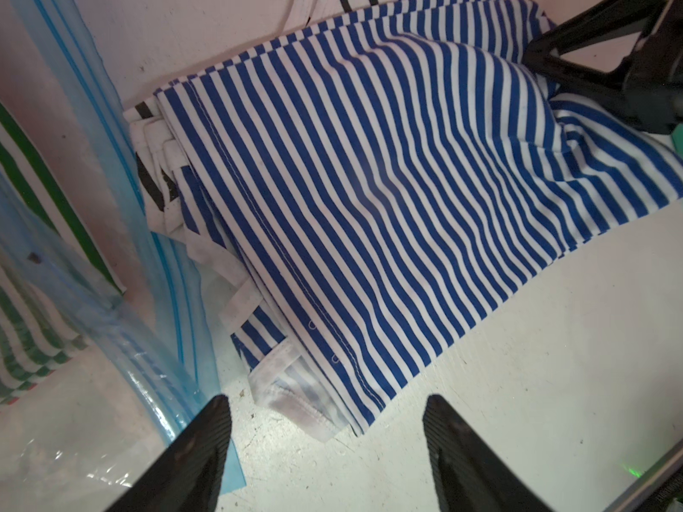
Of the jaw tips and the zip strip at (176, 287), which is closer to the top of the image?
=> the zip strip at (176, 287)
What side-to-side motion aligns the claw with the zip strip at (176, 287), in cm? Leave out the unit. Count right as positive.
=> -8.3
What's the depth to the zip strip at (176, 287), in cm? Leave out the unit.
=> 16.1
